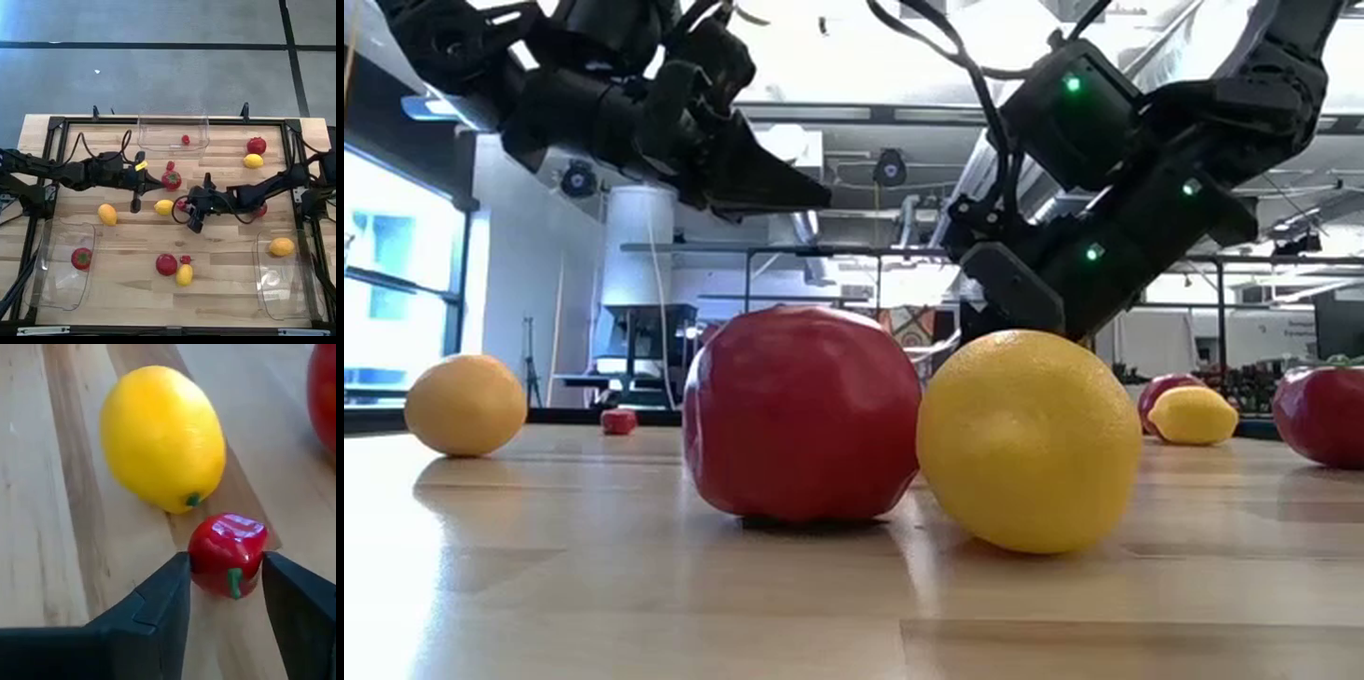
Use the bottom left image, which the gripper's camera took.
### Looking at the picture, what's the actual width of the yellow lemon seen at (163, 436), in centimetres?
5.9 cm

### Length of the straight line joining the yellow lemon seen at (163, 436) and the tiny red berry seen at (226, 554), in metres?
0.050 m

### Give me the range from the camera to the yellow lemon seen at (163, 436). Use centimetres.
11.4 cm

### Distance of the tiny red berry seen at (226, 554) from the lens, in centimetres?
10.5 cm

